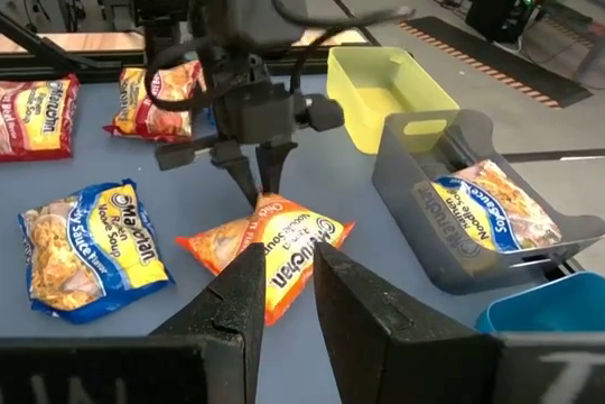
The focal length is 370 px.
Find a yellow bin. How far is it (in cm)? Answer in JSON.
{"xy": [380, 84], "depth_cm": 59.6}
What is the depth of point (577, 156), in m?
1.952
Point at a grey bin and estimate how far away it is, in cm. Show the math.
Location: (429, 233)
Opposite edges: (383, 130), (540, 272)
Size in pixels = sqrt((540 - 383)^2 + (272 - 130)^2) = 212 px
Physical size ≈ 20.2 cm
Depth = focal length * physical size / size in pixels = 370 * 20.2 / 212 = 35.3 cm
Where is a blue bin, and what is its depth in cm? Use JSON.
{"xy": [574, 303], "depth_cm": 31.5}
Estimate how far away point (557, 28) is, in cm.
294.4
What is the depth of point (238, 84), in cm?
30.7
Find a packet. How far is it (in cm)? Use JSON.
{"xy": [96, 268], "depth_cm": 30.4}
